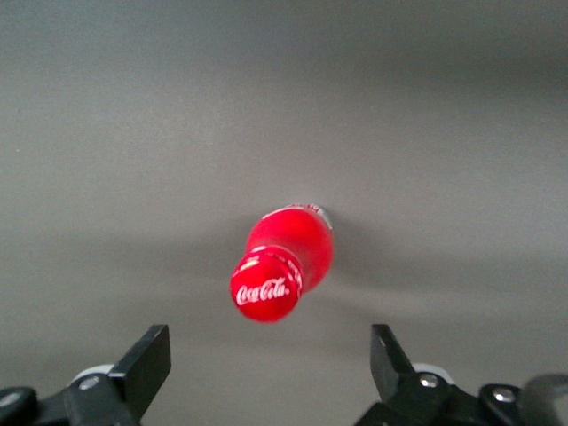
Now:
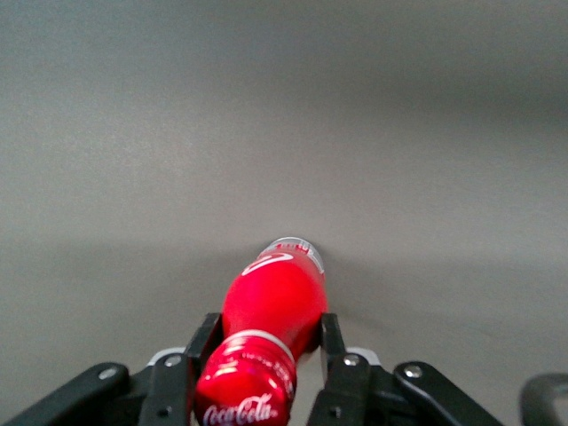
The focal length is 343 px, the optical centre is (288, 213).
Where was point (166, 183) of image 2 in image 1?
[198, 153]
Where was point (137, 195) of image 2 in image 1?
[172, 165]
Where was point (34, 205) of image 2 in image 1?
[85, 175]
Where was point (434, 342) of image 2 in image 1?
[441, 294]
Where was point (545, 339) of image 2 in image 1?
[546, 292]
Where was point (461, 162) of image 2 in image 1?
[466, 128]
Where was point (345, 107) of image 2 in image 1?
[358, 80]
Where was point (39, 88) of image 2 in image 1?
[87, 72]
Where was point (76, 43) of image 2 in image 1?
[118, 31]
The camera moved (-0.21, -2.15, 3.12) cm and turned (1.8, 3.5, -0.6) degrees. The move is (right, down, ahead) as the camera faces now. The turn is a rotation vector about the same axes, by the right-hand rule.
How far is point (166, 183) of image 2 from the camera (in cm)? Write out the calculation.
Same point in image 1: (198, 153)
Lens distortion: small
Without the rotation = (198, 153) rotated by (-1.8, -3.5, 0.6) degrees = (176, 162)
Disparity in y = 162 - 183 = -21 px
Pixels from centre = 162 - 213 = -51 px
Depth = (focal length · move down - pixels from centre · move ahead) / disparity = (343 · (-2.15) - (-51) · 3.12) / (-21) = (-737.45 - (-159.12)) / (-21) = -578.33 / (-21) = 27.5 cm
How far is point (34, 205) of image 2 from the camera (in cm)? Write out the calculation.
Same point in image 1: (85, 175)
Lens distortion: small
Without the rotation = (85, 175) rotated by (-1.8, -3.5, 0.6) degrees = (57, 182)
Disparity in x = 57 - 34 = 23 px
Pixels from centre = 57 - 288 = -231 px
Depth = (focal length · move right - pixels from centre · move ahead) / disparity = (343 · (-0.21) - (-231) · 3.12) / 23 = (-72.03 - (-720.72)) / 23 = 648.69 / 23 = 28.2 cm
